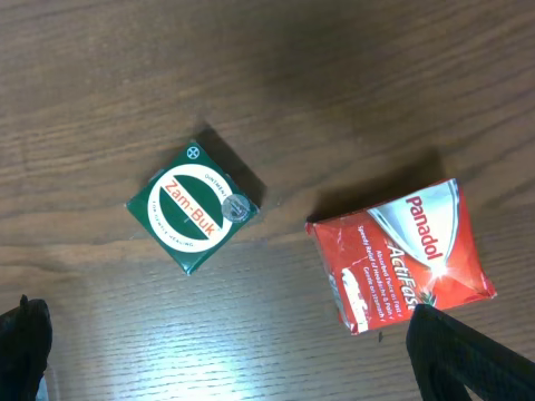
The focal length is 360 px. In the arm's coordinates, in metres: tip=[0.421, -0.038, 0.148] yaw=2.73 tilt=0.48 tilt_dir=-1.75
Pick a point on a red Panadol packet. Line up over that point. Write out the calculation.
Red Panadol packet: pixel (396, 246)
Going straight down, the gripper lands at: (256, 258)
Gap right in the picture ≈ 0.081 m
Gap up in the picture ≈ 0.014 m
Picture right, in the arm's axes = (cos(yaw), sin(yaw)) = (cos(2.73), sin(2.73)) = (-0.916, 0.400)
Picture up, in the arm's axes = (-sin(yaw), cos(yaw)) = (-0.400, -0.916)
Move = gap right × picture right + gap up × picture up = 0.081 × (-0.916, 0.400) + 0.014 × (-0.400, -0.916) = (-0.080, 0.020) m
New position = tip + move = (0.421, -0.038) + (-0.080, 0.020) = (0.341, -0.018) m
Distance to move = √((-0.080)² + 0.020²) = 0.082 m
Lined up to begin with (within 0.02 m)? 0.082 ≥ 0.02, so no
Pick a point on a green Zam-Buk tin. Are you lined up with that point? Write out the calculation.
Green Zam-Buk tin: pixel (191, 207)
Going straight down, the gripper lands at: (256, 258)
Gap right in the picture ≈ -0.040 m
Gap up in the picture ≈ 0.035 m
Picture right, in the arm's axes = (cos(yaw), sin(yaw)) = (cos(2.73), sin(2.73)) = (-0.916, 0.400)
Picture up, in the arm's axes = (-sin(yaw), cos(yaw)) = (-0.400, -0.916)
Move = gap right × picture right + gap up × picture up = -0.040 × (-0.916, 0.400) + 0.035 × (-0.400, -0.916) = (0.023, -0.048) m
New position = tip + move = (0.421, -0.038) + (0.023, -0.048) = (0.444, -0.086) m
Distance to move = √(0.023² + (-0.048)²) = 0.053 m
Lined up (within 0.02 m)? 0.053 ≥ 0.02, so no
